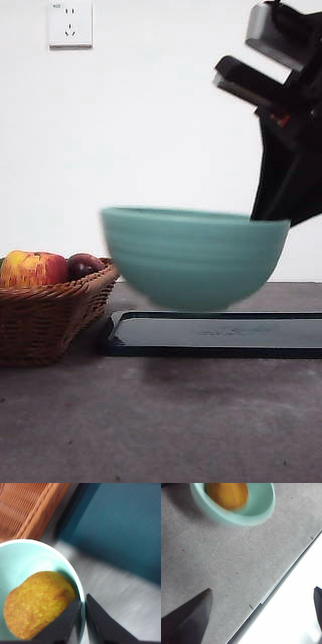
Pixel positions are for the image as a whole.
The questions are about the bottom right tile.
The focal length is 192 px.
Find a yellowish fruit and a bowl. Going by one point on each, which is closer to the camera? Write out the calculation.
Yellowish fruit: at (227, 487), depth ≈ 29.8 cm
Bowl: at (264, 503), depth ≈ 33.2 cm
Depths: 29.8 < 33.2
Closer: yellowish fruit
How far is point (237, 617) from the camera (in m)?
0.30
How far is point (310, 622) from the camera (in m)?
0.36
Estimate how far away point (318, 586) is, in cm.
40.4
